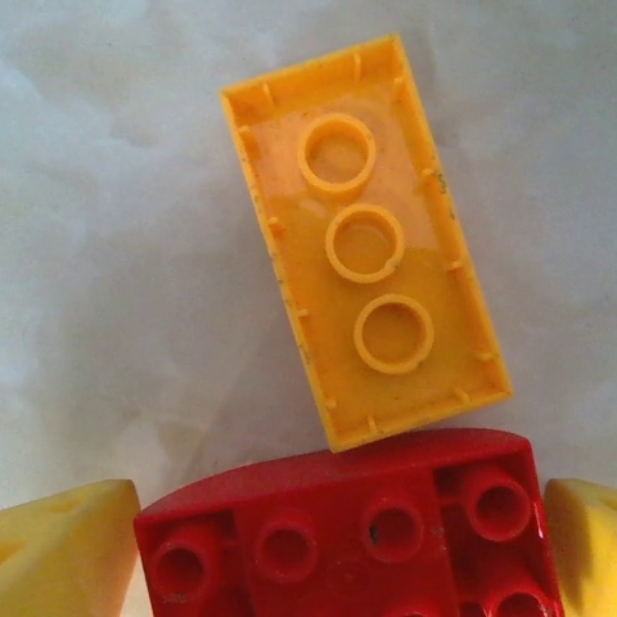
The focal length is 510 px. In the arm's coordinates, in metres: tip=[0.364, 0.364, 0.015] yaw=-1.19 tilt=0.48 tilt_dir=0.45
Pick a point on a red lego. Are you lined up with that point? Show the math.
Red lego: pixel (350, 539)
Spot straight below the gripper: (341, 504)
Gap right in the image: about 0.002 m
Gap up in the image: about 0.001 m
Image right, in the arm's axes = (cos(yaw), sin(yaw)) = (cos(-1.19), sin(-1.19)) = (0.372, -0.928)
Image up, in the arm's axes = (-sin(yaw), cos(yaw)) = (0.928, 0.372)
Move = gap right * image right + gap up * image up = 0.002 * (0.372, -0.928) + 0.001 * (0.928, 0.372) = (0.002, -0.001) m
Target = tip + move = (0.364, 0.364) + (0.002, -0.001) = (0.366, 0.363) m
Length of the move = sqrt(0.002^2 + (-0.001)^2) = 0.002 m
Lined up (within 0.02 m)? 0.002 < 0.02, so yes
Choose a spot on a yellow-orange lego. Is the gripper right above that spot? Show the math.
Yellow-orange lego: pixel (364, 246)
Spot straight below the gripper: (341, 504)
Gap right in the image: about 0.005 m
Gap up in the image: about 0.047 m
Image right, in the arm's axes = (cos(yaw), sin(yaw)) = (cos(-1.19), sin(-1.19)) = (0.372, -0.928)
Image up, in the arm's axes = (-sin(yaw), cos(yaw)) = (0.928, 0.372)
Move = gap right * image right + gap up * image up = 0.005 * (0.372, -0.928) + 0.047 * (0.928, 0.372) = (0.045, 0.013) m
Target = tip + move = (0.364, 0.364) + (0.045, 0.013) = (0.409, 0.377) m
Length of the move = sqrt(0.045^2 + 0.013^2) = 0.047 m
Lined up (within 0.02 m)? 0.047 >= 0.02, so no
